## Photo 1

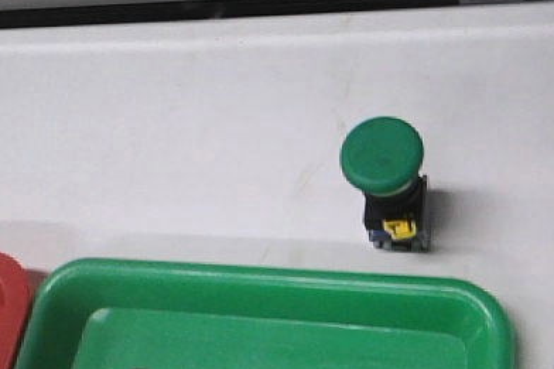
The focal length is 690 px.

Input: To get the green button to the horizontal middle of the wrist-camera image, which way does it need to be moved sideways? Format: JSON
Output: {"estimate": "left"}
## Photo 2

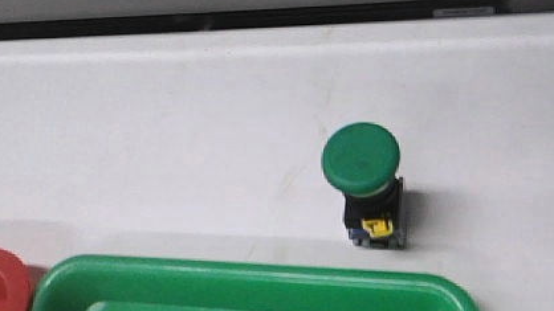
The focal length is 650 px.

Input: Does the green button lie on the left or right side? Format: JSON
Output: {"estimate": "right"}
